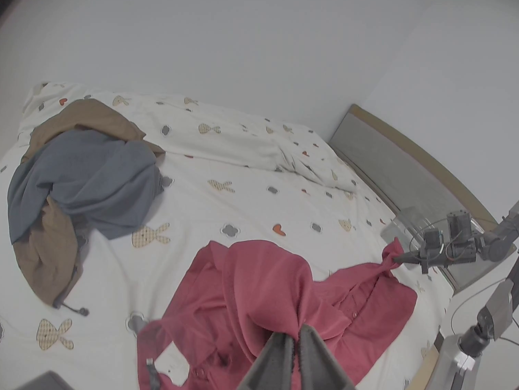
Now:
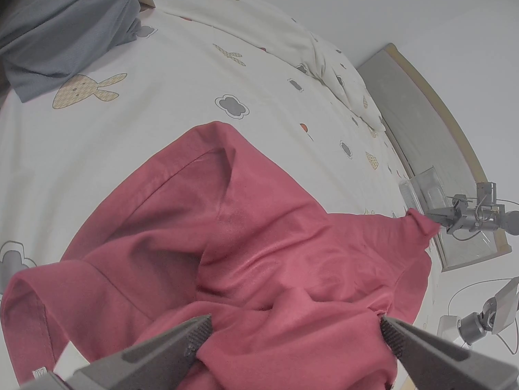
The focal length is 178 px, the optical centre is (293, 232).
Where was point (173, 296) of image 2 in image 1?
[212, 330]
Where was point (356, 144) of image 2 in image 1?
[328, 218]
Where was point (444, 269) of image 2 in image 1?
[456, 291]
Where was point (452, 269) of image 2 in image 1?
[463, 289]
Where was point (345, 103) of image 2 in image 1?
[318, 182]
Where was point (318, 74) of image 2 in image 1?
[291, 168]
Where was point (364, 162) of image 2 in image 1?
[335, 230]
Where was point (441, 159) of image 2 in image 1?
[422, 192]
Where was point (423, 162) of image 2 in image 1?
[407, 200]
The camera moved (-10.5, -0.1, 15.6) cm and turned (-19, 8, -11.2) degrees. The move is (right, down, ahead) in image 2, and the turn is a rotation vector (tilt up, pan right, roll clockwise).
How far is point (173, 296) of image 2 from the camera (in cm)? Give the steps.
In image 1: (212, 330)
Lens distortion: too large to triangulate
Estimated depth ~ 9.5 cm
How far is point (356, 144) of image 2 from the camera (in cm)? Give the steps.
In image 1: (328, 218)
Lens distortion: too large to triangulate
Estimated depth ~ 44.0 cm
